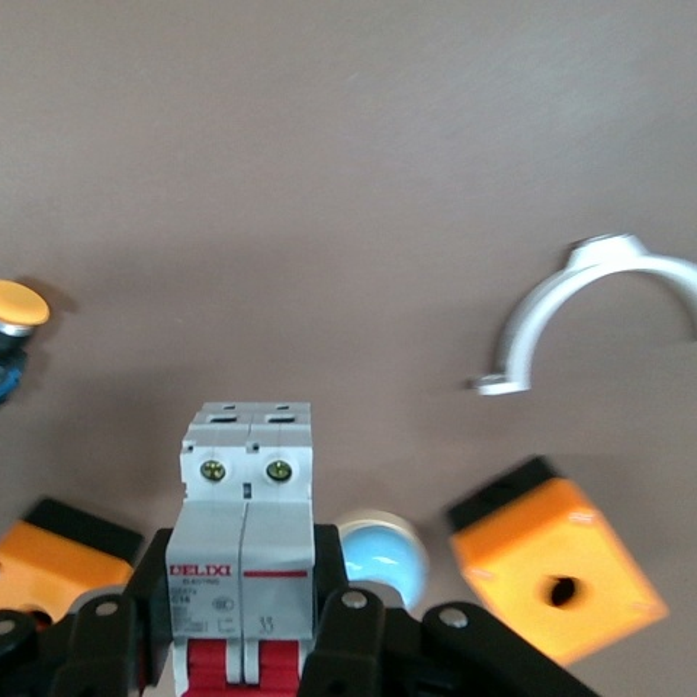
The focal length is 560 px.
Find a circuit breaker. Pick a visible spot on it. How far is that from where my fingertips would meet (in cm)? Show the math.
Where the fingertips would meet: pixel (245, 555), depth ≈ 16.4 cm
Circuit breaker: pixel (246, 540), depth ≈ 13.4 cm
Ahead = object depth - fingertip depth = 13.4 - 16.4 = -3.0 cm
Right of the fingertips ≈ 0.2 cm
Down from the fingertips ≈ -1.4 cm
Distance = sqrt(ahead^2 + right^2 + down^2) = sqrt((-3.0)^2 + 0.2^2 + (-1.4)^2) = 3.3 cm
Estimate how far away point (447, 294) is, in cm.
32.1
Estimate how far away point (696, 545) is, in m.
0.35
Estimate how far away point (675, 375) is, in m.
0.32
